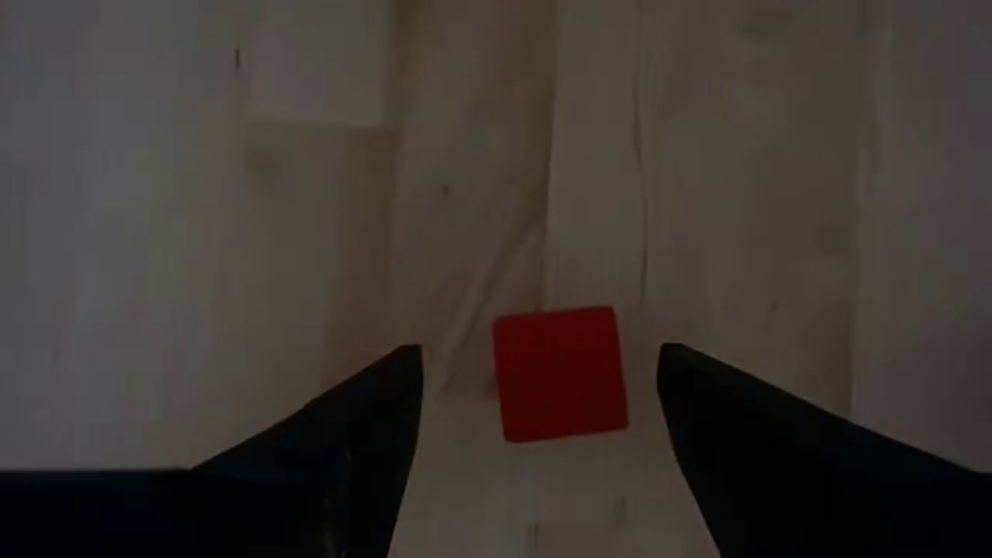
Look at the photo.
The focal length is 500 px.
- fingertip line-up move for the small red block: Right: 4 mm, down: 2 mm.
